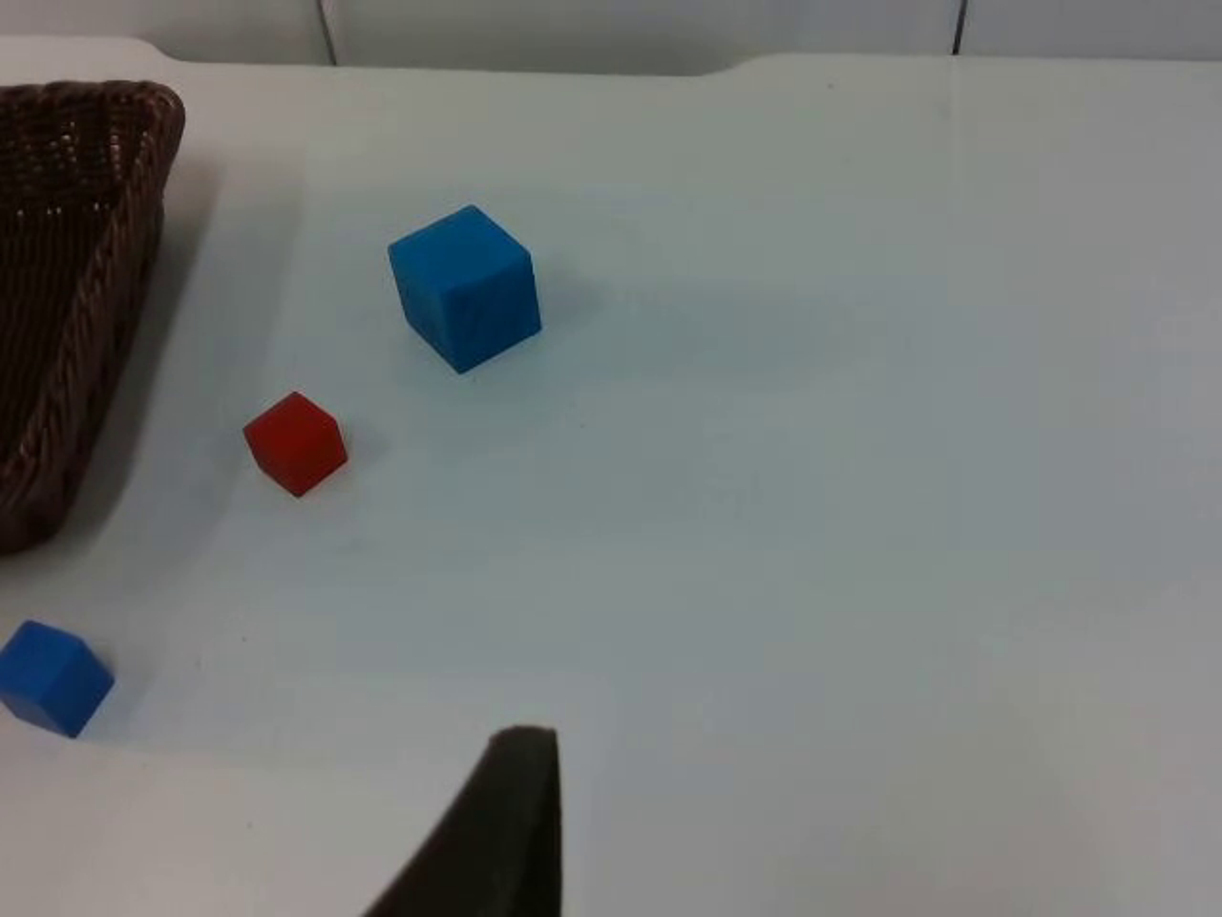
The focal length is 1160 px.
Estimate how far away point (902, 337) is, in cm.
55.7
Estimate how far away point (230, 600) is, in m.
0.48
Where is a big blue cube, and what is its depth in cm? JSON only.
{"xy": [466, 285], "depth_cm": 52.4}
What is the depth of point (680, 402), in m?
0.54
